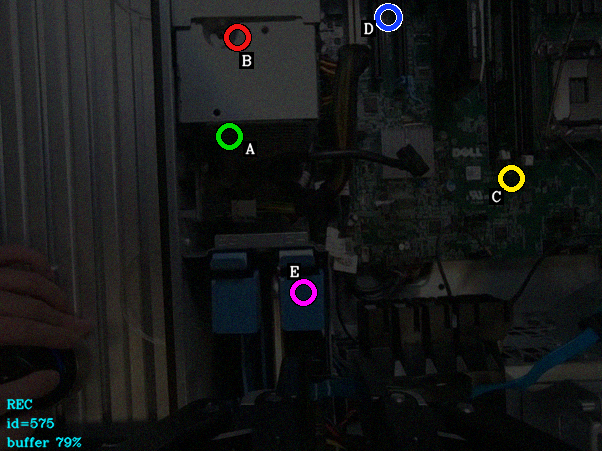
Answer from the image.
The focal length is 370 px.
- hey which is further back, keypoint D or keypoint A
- Keypoint D.
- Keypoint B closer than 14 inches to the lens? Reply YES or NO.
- YES.
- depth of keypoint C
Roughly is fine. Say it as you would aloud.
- Thirteen inches.
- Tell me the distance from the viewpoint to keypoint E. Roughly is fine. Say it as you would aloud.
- Seven inches.
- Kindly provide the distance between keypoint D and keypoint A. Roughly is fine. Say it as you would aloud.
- Eight inches.
